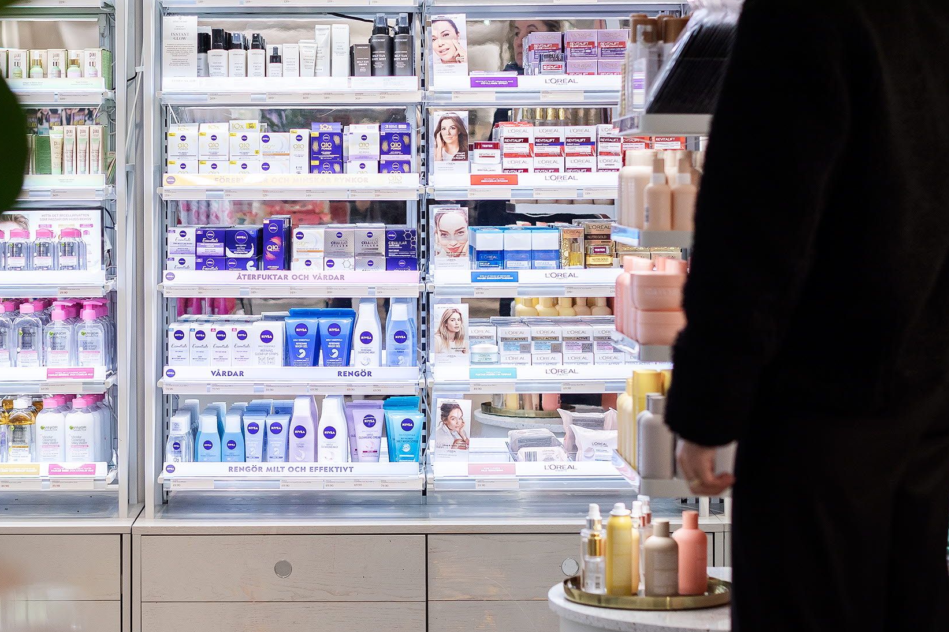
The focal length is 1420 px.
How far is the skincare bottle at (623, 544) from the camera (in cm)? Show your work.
Opposite edges: (620, 502), (621, 596)
Actual span: about 19.7 cm
Span in pixels = sqrt((621 - 620)^2 + (596 - 502)^2) = 94 px
Depth = focal length * actual span / span in pixels = 1420 * 19.7 / 94 = 297.6 cm
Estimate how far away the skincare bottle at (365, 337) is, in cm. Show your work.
Opposite edges: (370, 298), (366, 368)
Actual span: about 21.7 cm
Span in pixels = sqrt((370 - 366)^2 + (368 - 298)^2) = 70 px
Depth = focal length * actual span / span in pixels = 1420 * 21.7 / 70 = 440.2 cm
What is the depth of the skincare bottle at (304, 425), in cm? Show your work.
Opposite edges: (304, 395), (302, 462)
Actual span: about 20.8 cm
Span in pixels = sqrt((304 - 302)^2 + (462 - 395)^2) = 67 px
Depth = focal length * actual span / span in pixels = 1420 * 20.8 / 67 = 440.8 cm
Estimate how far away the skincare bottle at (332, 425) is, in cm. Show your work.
Opposite edges: (331, 395), (332, 462)
Actual span: about 20.7 cm
Span in pixels = sqrt((332 - 331)^2 + (462 - 395)^2) = 67 px
Depth = focal length * actual span / span in pixels = 1420 * 20.7 / 67 = 438.7 cm
